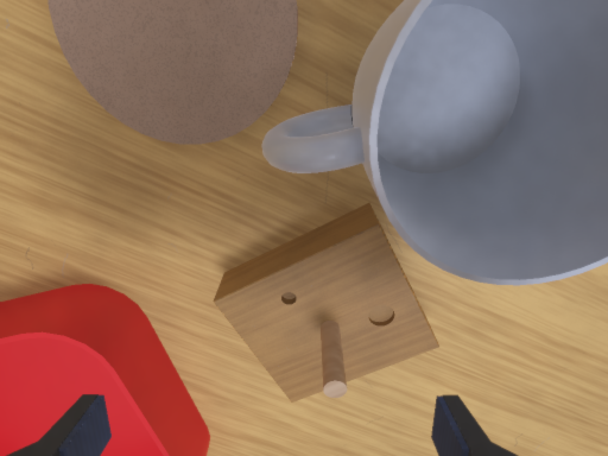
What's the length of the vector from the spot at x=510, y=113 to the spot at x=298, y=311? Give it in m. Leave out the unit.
0.132

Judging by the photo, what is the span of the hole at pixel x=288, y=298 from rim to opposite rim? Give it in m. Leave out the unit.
0.007

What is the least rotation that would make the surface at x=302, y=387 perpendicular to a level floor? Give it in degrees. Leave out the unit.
90

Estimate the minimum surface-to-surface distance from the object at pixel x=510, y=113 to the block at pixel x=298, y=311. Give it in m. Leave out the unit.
0.018

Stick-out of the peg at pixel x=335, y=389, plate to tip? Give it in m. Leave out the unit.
0.038

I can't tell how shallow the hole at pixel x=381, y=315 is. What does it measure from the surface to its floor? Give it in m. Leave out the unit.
0.003

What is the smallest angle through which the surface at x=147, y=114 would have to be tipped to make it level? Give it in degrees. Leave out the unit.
0

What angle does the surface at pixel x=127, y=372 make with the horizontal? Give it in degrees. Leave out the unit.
90

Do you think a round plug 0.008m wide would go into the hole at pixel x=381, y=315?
Yes.

